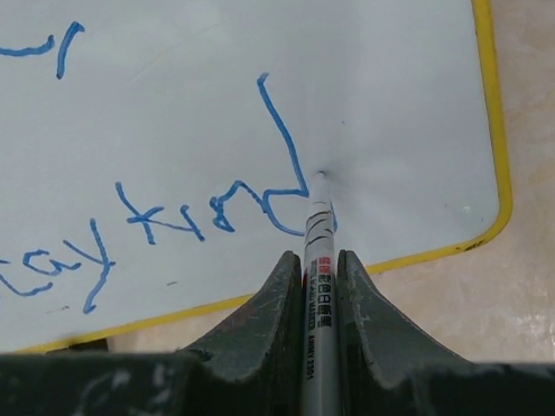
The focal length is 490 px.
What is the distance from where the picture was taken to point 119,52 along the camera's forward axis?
0.589 ft

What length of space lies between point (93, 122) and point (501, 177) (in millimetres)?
173

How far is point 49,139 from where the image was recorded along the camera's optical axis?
20.8 cm

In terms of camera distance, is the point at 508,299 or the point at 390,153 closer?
the point at 390,153

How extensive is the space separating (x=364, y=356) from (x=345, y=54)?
0.429ft

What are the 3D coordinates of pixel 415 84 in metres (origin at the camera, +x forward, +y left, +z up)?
(0.180, -0.053, 0.047)

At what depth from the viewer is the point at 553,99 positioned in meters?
0.27

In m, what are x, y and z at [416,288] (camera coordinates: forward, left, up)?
(0.275, -0.081, -0.047)

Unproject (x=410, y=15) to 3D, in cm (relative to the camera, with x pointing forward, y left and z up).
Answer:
(16.3, -4.7, 6.7)

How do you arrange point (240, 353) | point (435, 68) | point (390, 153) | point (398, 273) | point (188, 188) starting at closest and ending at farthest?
point (240, 353) → point (435, 68) → point (390, 153) → point (188, 188) → point (398, 273)

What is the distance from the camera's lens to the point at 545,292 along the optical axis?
25.5 cm

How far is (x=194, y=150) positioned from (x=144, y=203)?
40 millimetres

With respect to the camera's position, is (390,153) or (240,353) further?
(390,153)

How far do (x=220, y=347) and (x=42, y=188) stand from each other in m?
0.18

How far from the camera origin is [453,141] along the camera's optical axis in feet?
0.64

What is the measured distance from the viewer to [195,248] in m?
0.25

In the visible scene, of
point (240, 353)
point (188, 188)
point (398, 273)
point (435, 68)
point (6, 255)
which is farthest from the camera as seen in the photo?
point (398, 273)

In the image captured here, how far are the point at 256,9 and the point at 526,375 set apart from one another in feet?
0.52

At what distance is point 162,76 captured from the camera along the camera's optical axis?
7.30 inches

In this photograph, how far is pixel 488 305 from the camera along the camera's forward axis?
0.26 metres

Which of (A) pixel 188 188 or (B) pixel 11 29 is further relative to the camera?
(A) pixel 188 188

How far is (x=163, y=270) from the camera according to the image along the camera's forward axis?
259 millimetres

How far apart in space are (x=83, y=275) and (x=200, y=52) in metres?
0.14
